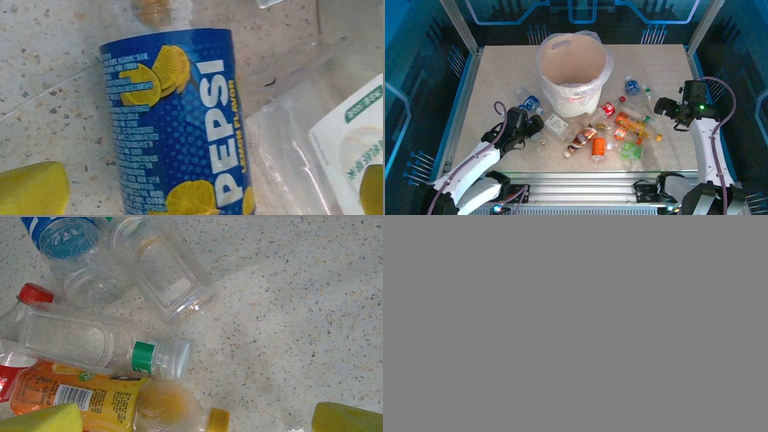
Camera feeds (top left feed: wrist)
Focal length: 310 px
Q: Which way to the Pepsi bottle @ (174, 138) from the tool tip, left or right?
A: left
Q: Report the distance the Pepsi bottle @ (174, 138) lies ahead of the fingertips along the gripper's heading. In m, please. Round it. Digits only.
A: 0.02
